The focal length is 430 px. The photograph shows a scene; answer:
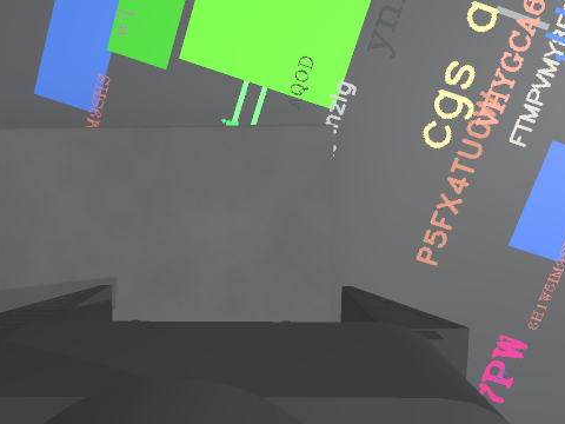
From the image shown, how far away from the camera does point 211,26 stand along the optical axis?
0.778ft

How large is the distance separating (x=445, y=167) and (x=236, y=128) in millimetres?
125

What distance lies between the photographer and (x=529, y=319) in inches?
10.98

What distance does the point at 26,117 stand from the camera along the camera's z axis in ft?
0.781

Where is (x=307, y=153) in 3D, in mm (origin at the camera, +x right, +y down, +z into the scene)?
(13, -31, 230)

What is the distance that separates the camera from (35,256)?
0.229 metres

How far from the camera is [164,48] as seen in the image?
0.778 feet

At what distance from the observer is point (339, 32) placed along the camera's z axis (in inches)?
9.55

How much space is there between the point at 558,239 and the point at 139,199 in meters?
0.248

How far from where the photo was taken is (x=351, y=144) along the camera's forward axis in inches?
9.97

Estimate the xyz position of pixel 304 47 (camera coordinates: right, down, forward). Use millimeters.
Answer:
(12, -91, 242)

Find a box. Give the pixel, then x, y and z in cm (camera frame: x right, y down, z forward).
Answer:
(159, 219), at (-6.7, 0.4, 23.1)

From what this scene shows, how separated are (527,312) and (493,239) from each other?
0.174 ft

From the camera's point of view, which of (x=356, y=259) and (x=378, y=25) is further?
(x=356, y=259)

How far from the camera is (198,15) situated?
236 millimetres

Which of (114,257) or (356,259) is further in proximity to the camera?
(356,259)

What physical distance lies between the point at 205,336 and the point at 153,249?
0.160m
